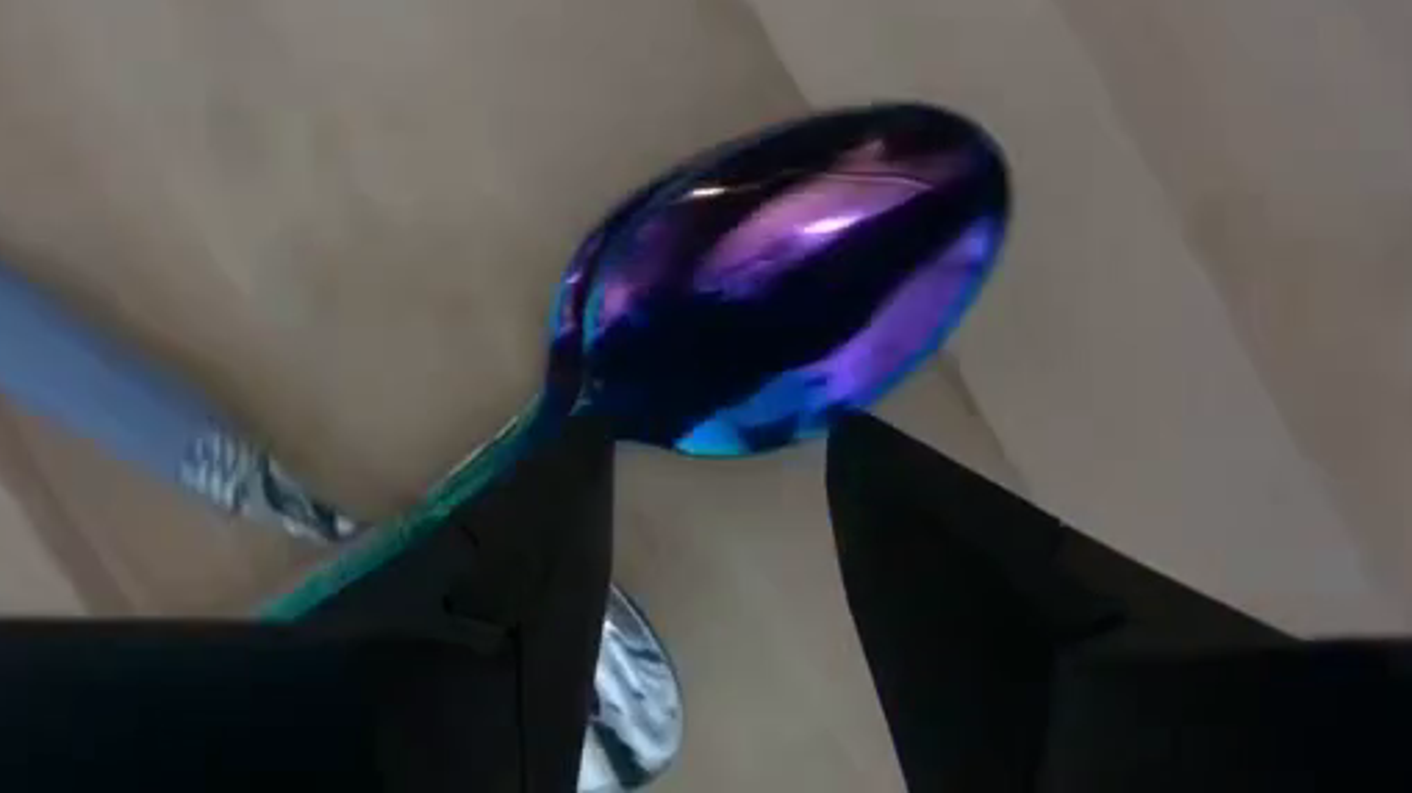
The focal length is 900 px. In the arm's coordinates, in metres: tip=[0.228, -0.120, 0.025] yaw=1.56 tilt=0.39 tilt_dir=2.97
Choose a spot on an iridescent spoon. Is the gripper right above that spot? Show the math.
Iridescent spoon: pixel (789, 281)
Going straight down, the gripper lands at: (716, 438)
Offset right in the picture ≈ 0.009 m
Offset up in the picture ≈ 0.022 m
Picture right, in the arm's axes = (cos(yaw), sin(yaw)) = (cos(1.56), sin(1.56)) = (0.011, 1.000)
Picture up, in the arm's axes = (-sin(yaw), cos(yaw)) = (-1.000, 0.011)
Move = offset right · picture right + offset up · picture up = 0.009 · (0.011, 1.000) + 0.022 · (-1.000, 0.011) = (-0.022, 0.009) m
Target = tip + move = (0.228, -0.120) + (-0.022, 0.009) = (0.206, -0.111) m
Length of the move = √((-0.022)² + 0.009²) = 0.024 m
Lined up (within 0.02 m)? 0.024 ≥ 0.02, so no
